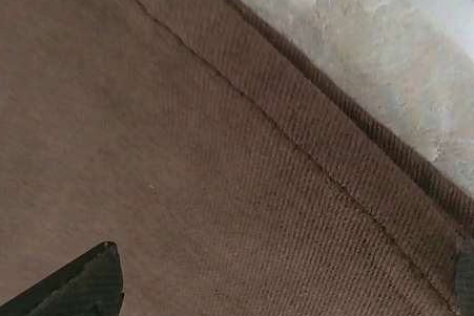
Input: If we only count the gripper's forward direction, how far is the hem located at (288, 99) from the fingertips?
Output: About 0.028 metres.
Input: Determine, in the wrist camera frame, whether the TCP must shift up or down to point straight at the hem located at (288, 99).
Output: Up.
